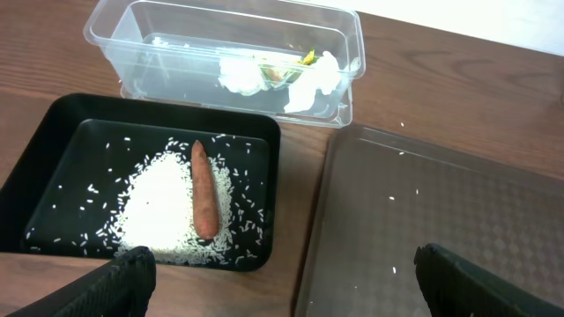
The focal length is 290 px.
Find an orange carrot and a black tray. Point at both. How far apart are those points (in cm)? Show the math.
Orange carrot: pixel (204, 195), depth ~ 31.3 cm
Black tray: pixel (64, 149), depth ~ 34.2 cm
Difference across the image ~ 18.5 cm
Depth difference = 34.2 - 31.3 = 2.9 cm
Total distance = sqrt(difference across the image**2 + depth difference**2) = sqrt(18.5**2 + 2.9**2) = 18.7 cm
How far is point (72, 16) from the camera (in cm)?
46.5
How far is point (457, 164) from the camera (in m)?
0.409
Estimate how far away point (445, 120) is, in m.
0.453
